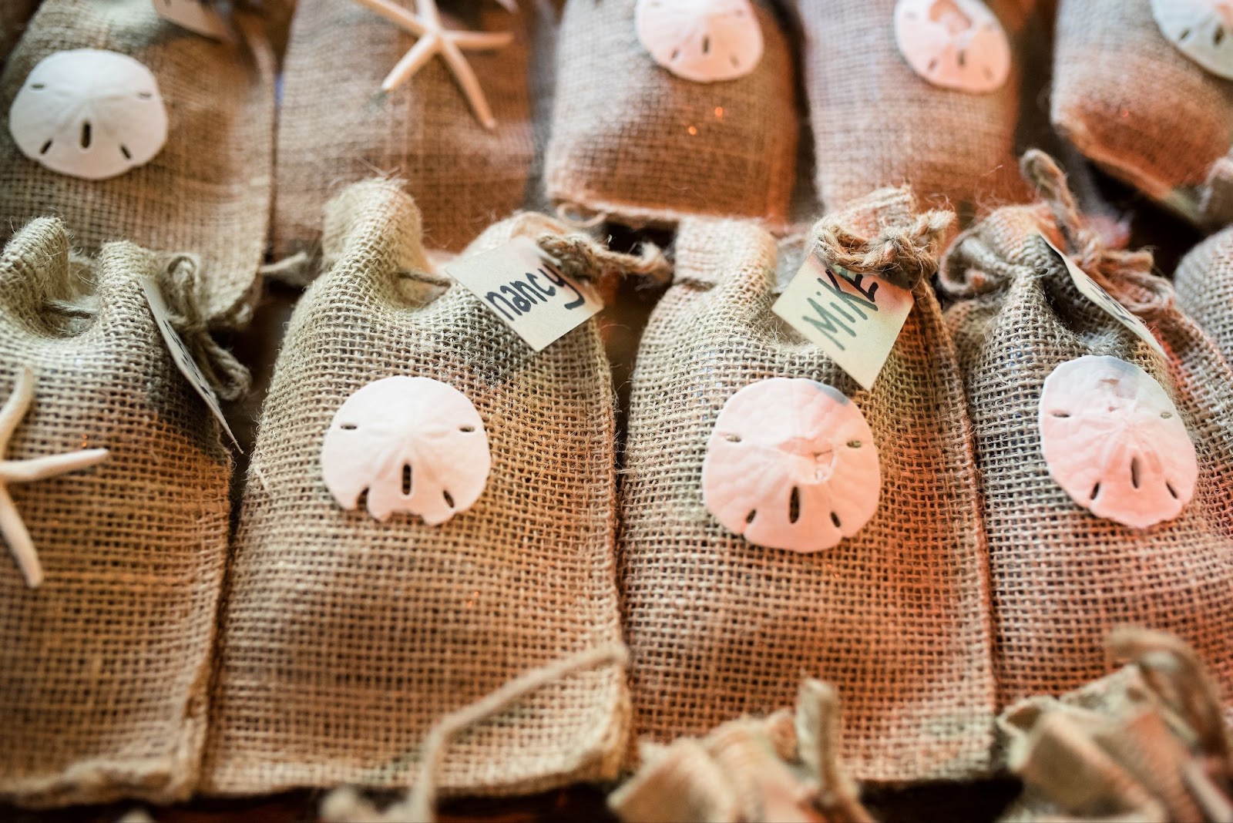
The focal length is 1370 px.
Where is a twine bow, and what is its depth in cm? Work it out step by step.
Pixel: (199, 328)
Edge pixels: (168, 261), (234, 399)
Apparent size = √((234 - 168)² + (399 - 261)²) = 153 px
Real size ≈ 3.8 cm
Depth = focal length · real size / apparent size = 1370 · 3.8 / 153 = 34.0 cm
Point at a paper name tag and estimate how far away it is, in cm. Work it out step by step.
Pixel: (184, 356)
Edge pixels: (142, 281), (240, 452)
Apparent size = √((240 - 142)² + (452 - 281)²) = 197 px
Real size ≈ 4.5 cm
Depth = focal length · real size / apparent size = 1370 · 4.5 / 197 = 31.3 cm
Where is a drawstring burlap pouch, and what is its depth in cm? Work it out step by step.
Pixel: (413, 580)
Edge pixels: (398, 186), (404, 783)
Apparent size = √((404 - 398)² + (783 - 186)²) = 597 px
Real size ≈ 13.1 cm
Depth = focal length · real size / apparent size = 1370 · 13.1 / 597 = 30.1 cm
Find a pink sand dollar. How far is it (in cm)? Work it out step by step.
Pixel: (792, 466)
Edge pixels: (715, 428), (877, 508)
Apparent size = √((877 - 715)² + (508 - 428)²) = 181 px
Real size ≈ 4.0 cm
Depth = focal length · real size / apparent size = 1370 · 4.0 / 181 = 30.3 cm
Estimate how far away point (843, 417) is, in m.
0.310
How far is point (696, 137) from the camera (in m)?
0.374
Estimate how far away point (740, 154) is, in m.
0.380
